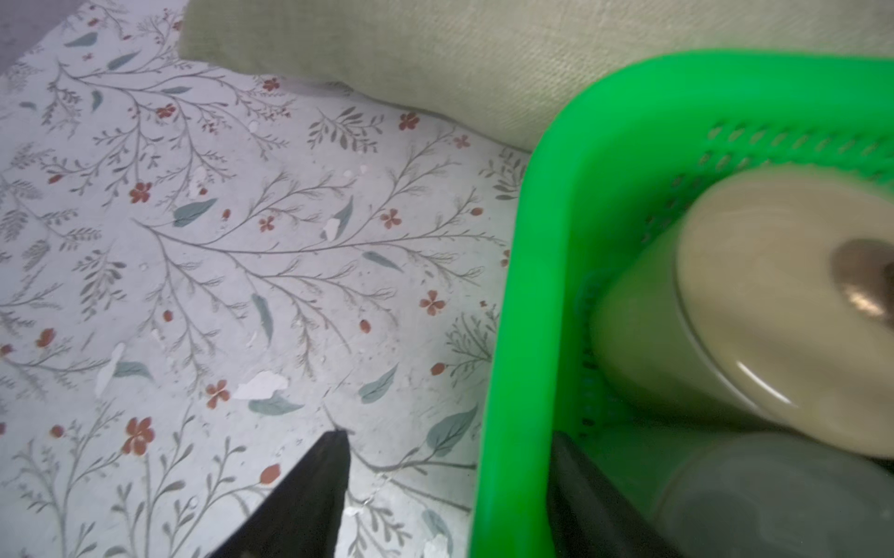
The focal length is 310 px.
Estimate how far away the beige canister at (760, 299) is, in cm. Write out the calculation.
Physical size ≈ 7.5 cm
Endpoints: (735, 420), (790, 165)
Size in pixels = √((790 − 735)² + (420 − 165)²) = 261 px
Distance = focal length × physical size / size in pixels = 310 × 7.5 / 261 = 8.9 cm
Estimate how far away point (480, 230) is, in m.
0.20
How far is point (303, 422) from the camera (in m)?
0.17
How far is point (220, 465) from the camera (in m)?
0.17
